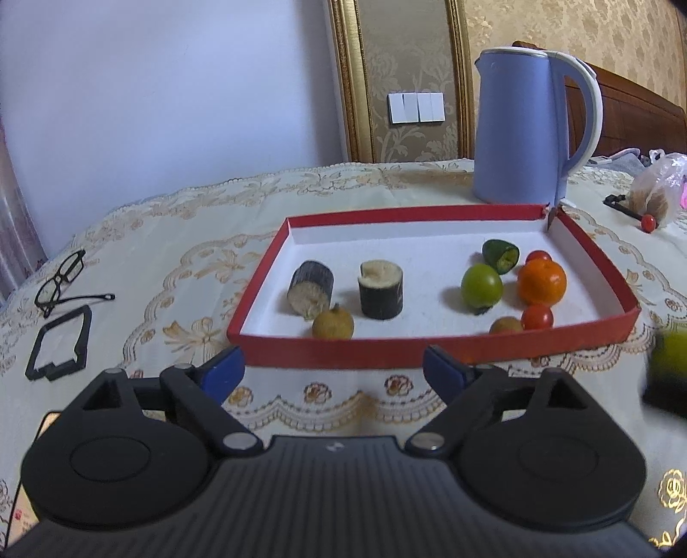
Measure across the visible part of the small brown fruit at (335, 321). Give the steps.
Real size ~ 2.8 cm
Endpoints: (313, 321), (353, 321)
Size in the image = 353 - 313 = 40 px
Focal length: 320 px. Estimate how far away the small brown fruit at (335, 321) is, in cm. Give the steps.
Distance = focal length * real size / size in the image = 320 * 2.8 / 40 = 22.4 cm
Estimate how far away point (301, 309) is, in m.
0.257
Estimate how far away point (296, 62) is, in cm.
79.2
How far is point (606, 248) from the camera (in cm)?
28.5
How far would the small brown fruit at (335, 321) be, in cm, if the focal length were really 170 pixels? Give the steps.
Distance = focal length * real size / size in the image = 170 * 2.8 / 40 = 11.9 cm
